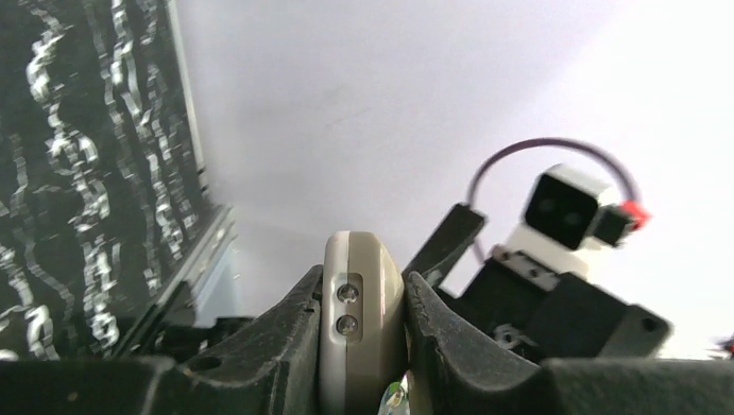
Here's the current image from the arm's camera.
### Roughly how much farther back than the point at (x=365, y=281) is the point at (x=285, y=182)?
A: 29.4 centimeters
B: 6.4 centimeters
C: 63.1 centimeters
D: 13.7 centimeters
C

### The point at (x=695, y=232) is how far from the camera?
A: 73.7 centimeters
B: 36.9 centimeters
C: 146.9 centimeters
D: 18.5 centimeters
A

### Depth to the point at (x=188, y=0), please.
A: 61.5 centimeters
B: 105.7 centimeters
A

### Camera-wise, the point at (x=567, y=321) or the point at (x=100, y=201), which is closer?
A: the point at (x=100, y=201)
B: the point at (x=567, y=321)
B

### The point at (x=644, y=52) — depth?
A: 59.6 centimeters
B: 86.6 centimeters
A

